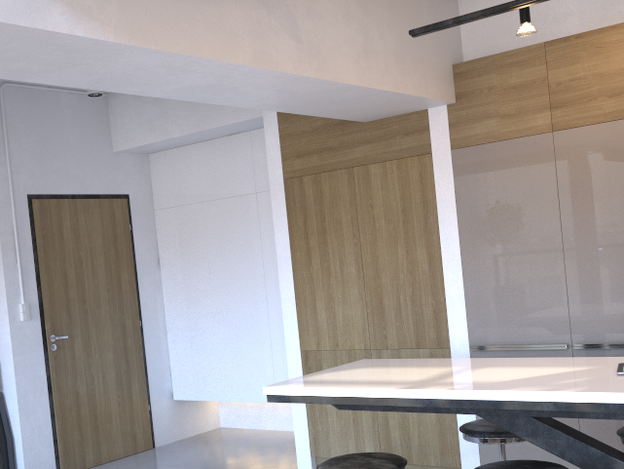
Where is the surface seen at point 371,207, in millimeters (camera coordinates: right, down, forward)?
(369, -168, 5446)

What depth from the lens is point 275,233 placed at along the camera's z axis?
589cm

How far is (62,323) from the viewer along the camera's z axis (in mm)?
6444

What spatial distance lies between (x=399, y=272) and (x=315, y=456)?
4.79 feet

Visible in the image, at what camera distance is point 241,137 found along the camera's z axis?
22.1 ft

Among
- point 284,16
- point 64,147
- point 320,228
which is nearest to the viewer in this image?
point 284,16

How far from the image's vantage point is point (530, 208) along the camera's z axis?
4.85 m

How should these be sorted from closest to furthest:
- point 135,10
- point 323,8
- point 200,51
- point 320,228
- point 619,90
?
point 135,10 → point 200,51 → point 323,8 → point 619,90 → point 320,228

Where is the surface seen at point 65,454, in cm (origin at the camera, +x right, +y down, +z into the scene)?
(-186, 166, 633)

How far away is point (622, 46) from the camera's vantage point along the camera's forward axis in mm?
4542

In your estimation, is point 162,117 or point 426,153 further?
point 162,117

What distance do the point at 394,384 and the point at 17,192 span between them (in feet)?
12.7

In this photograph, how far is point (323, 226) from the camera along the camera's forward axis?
5.66 metres

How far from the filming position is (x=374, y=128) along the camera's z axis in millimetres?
5413

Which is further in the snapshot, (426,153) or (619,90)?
(426,153)

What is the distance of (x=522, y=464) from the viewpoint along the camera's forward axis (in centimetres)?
311

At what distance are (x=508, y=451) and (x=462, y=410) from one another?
5.15 feet

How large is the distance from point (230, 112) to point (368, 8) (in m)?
2.10

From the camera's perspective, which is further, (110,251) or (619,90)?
(110,251)

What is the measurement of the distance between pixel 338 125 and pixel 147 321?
2633mm

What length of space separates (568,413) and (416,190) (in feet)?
7.19

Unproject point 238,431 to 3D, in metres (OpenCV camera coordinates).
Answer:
(-0.64, 1.73, 7.47)

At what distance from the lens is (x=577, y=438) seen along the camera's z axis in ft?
10.9
